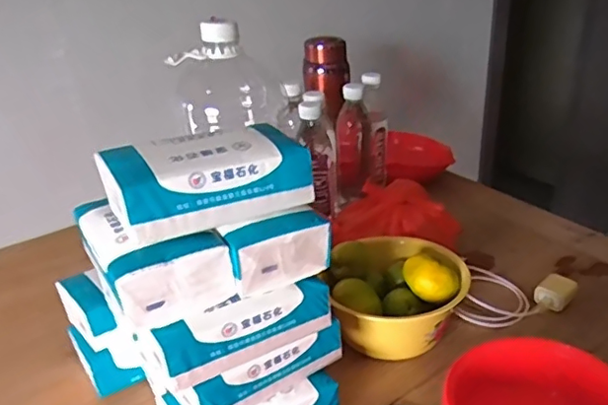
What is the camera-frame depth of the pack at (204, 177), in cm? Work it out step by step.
Edge pixels: (107, 200), (311, 156)
Real span across the line of sight ≈ 17.7 cm
Apparent span = sqrt((311 - 107)^2 + (200 - 156)^2) = 209 px
Focal length ≈ 580 px
Distance from the camera = focal length * real span / apparent span = 580 * 17.7 / 209 = 49.1 cm
